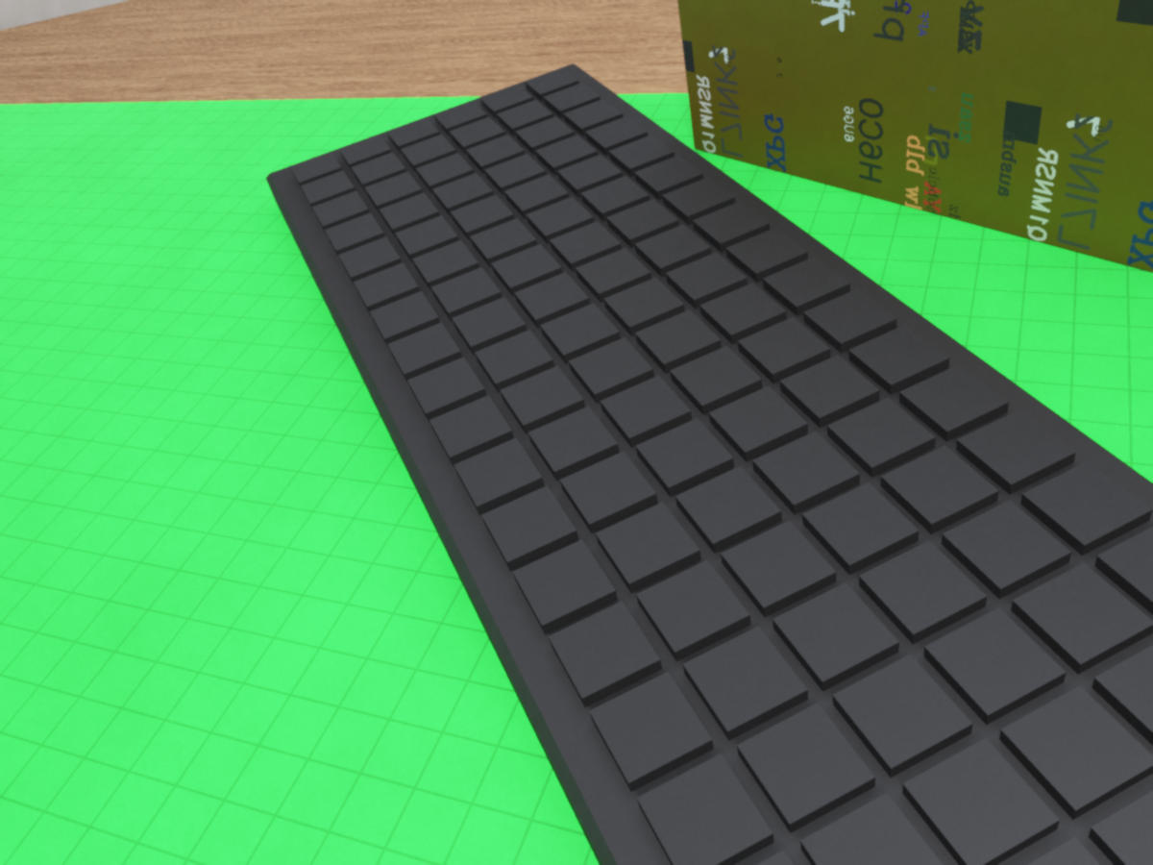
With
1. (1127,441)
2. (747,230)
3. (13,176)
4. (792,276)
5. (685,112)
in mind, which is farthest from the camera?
(13,176)

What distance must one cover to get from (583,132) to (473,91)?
191.0cm

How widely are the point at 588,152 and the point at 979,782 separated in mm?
241

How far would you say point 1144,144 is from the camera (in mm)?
251

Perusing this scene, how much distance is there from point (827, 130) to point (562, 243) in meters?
0.092

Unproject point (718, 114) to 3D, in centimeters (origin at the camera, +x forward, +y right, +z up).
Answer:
(34.7, 4.8, 10.7)

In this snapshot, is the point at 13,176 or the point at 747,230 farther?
the point at 13,176

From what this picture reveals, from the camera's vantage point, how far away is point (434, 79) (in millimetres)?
2242

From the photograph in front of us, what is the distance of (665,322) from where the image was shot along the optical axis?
0.264 metres

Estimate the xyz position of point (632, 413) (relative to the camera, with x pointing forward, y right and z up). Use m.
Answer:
(0.240, 0.013, 0.004)

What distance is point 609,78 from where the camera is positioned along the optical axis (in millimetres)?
2078

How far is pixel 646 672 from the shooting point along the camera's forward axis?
0.617 ft

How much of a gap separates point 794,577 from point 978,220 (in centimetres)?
15.4

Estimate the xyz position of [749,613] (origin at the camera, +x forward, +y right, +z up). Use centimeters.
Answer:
(19.5, 3.3, -3.5)

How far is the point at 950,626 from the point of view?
0.608ft

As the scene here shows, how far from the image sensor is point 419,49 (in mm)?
2393

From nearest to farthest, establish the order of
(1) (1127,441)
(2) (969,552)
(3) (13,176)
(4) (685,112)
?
(2) (969,552), (1) (1127,441), (4) (685,112), (3) (13,176)

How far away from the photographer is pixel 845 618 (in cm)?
18.7

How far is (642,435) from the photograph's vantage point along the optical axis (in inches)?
9.25

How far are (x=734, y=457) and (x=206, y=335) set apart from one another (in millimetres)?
191

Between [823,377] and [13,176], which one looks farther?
[13,176]

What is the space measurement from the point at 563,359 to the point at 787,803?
13.2 cm
